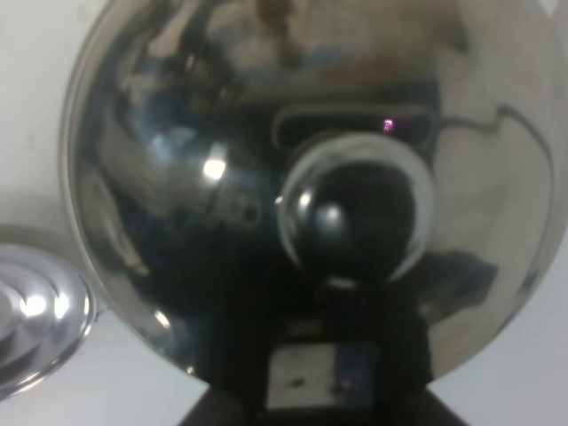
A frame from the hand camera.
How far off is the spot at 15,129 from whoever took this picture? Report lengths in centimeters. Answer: Approximately 18.9 cm
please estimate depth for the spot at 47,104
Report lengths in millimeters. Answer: Approximately 190 mm
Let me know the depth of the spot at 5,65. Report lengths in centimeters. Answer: Approximately 17.5 cm
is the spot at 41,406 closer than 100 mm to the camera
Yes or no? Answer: No
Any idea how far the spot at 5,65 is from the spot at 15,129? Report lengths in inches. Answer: Approximately 0.9 in
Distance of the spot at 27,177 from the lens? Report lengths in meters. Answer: Approximately 0.195 m
